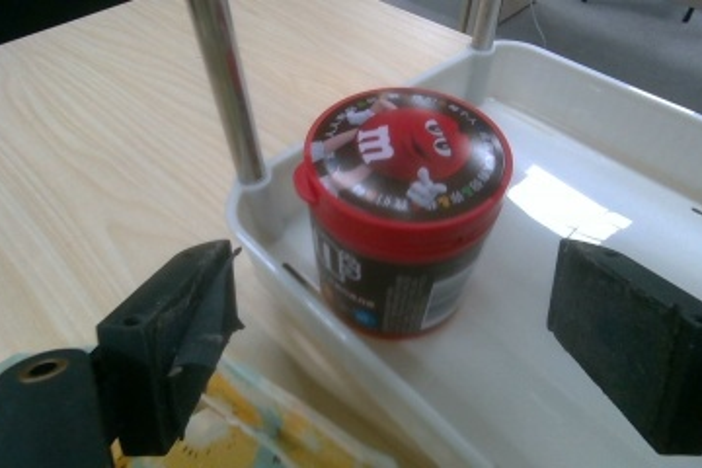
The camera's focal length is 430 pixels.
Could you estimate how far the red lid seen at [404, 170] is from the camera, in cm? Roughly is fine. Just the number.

13

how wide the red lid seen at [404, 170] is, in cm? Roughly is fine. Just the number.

6

